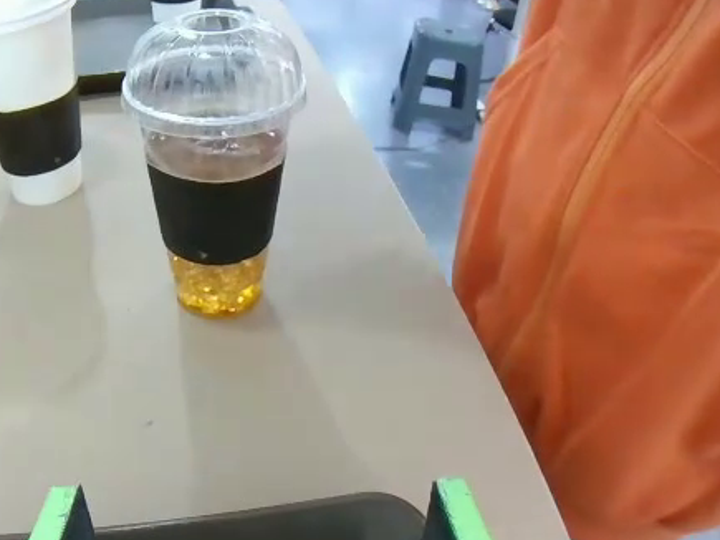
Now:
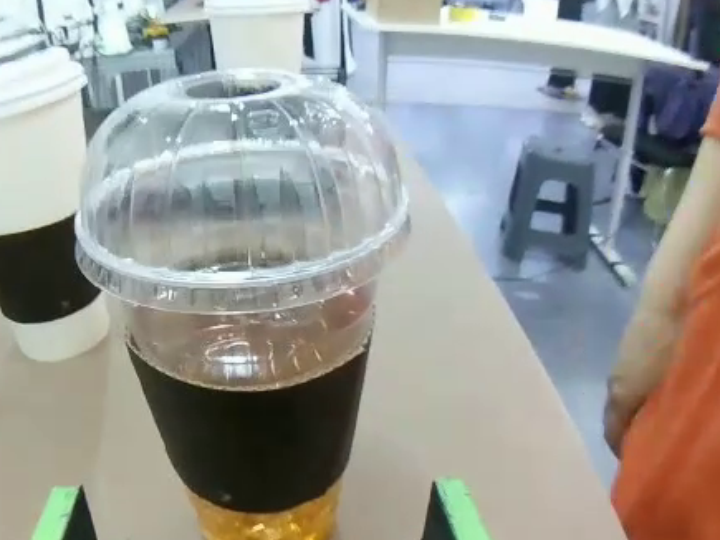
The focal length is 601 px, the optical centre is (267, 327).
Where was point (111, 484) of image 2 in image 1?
[109, 282]
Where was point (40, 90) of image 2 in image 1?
[49, 8]
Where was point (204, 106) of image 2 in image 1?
[199, 36]
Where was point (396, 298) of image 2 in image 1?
[294, 150]
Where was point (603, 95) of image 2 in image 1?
out of view
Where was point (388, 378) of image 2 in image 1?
[290, 202]
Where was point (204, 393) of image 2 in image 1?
[191, 183]
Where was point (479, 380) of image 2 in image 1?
[354, 203]
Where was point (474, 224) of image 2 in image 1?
[366, 98]
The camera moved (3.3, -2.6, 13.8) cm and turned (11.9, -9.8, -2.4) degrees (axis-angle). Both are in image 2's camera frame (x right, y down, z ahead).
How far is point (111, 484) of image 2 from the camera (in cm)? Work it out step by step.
Same point in image 1: (109, 282)
Lens distortion: too large to triangulate
Depth by eye ≈ 26.6 cm
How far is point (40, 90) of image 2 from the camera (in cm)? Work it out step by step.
Same point in image 1: (49, 8)
Lens distortion: too large to triangulate
Depth by eye ≈ 25.1 cm
